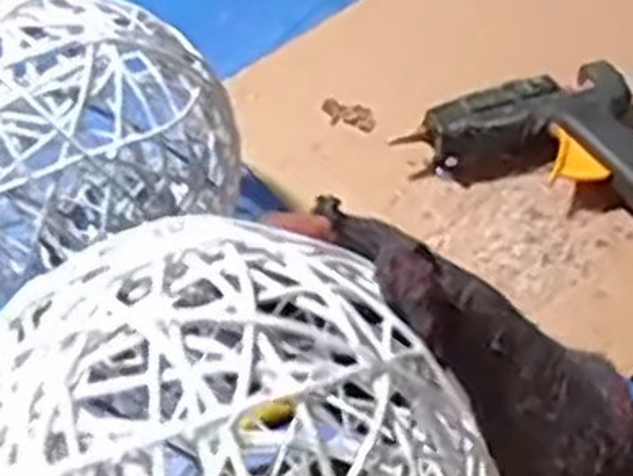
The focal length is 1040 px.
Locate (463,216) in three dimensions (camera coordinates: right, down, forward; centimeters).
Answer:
(7.9, -1.1, 55.5)

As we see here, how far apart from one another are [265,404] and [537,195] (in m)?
0.347

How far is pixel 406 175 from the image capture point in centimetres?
57.6

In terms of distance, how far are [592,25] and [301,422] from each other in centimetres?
46.9

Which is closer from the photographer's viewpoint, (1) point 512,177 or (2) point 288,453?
(2) point 288,453

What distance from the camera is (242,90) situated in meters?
0.628

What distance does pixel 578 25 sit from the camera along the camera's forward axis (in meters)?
0.645

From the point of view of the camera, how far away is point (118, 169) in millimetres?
448

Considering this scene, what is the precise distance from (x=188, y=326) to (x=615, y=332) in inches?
12.28

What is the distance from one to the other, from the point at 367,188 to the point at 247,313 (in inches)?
12.68

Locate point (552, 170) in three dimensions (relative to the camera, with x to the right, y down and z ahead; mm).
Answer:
(126, -36, 552)

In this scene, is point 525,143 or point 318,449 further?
point 525,143

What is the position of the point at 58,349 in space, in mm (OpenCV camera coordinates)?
(-61, 27, 256)

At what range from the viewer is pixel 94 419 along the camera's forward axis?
24.4cm

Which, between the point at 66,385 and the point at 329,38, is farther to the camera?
the point at 329,38

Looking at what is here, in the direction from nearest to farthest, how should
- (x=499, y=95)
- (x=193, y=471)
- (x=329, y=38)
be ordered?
(x=193, y=471) < (x=499, y=95) < (x=329, y=38)

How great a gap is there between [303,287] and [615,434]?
0.102 meters

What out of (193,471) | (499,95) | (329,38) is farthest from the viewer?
(329,38)

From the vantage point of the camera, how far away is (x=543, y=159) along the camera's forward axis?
56.7 cm

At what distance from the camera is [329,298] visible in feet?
0.886

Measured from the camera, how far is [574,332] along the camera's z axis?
50.9cm

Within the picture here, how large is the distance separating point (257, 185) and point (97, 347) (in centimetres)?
33.8

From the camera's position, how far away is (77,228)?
44.7 centimetres
